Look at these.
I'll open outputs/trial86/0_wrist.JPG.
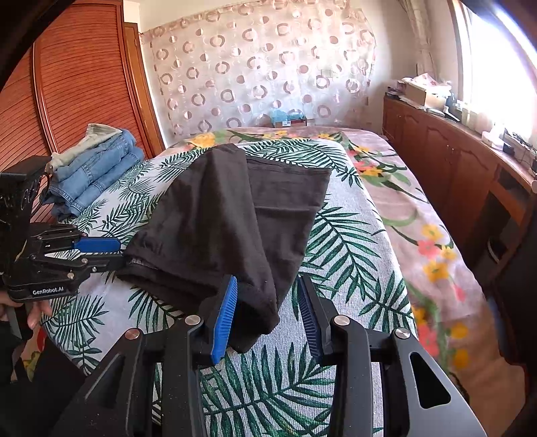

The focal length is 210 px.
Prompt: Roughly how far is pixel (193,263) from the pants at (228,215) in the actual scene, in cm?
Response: about 6.5 cm

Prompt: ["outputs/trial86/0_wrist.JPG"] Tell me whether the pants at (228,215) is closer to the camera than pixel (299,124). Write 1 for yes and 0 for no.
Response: 1

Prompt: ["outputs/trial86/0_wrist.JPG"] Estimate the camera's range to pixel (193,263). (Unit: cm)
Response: about 19.5 cm

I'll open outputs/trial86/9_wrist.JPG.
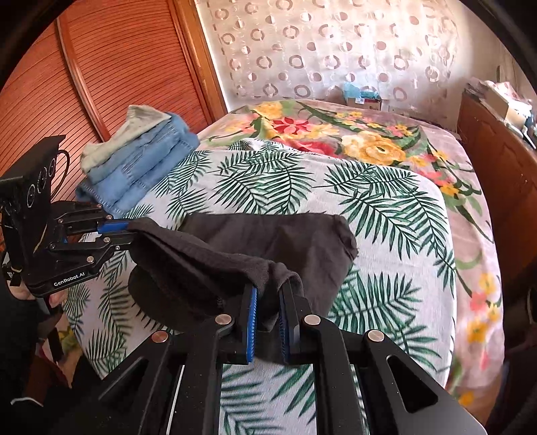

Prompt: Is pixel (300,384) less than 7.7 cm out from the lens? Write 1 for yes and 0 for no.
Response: 0

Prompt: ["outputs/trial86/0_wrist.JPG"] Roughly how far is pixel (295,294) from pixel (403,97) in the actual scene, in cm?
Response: about 186.4 cm

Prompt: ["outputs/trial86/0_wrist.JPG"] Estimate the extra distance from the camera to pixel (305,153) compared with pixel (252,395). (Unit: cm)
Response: about 28.4 cm

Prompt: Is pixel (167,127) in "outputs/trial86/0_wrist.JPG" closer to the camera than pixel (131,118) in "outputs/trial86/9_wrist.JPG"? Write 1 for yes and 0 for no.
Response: 0

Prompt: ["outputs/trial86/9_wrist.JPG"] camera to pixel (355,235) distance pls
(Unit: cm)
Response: about 23.1 cm

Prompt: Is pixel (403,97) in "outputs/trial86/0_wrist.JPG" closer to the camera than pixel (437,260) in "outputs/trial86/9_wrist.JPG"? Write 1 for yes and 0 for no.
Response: 0

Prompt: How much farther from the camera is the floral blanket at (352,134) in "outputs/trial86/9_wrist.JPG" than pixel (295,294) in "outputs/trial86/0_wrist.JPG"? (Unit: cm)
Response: 67.3 cm

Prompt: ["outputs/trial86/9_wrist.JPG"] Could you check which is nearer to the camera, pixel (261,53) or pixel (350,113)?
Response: pixel (350,113)

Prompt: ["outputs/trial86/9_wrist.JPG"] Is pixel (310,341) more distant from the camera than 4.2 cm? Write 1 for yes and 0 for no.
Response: 1

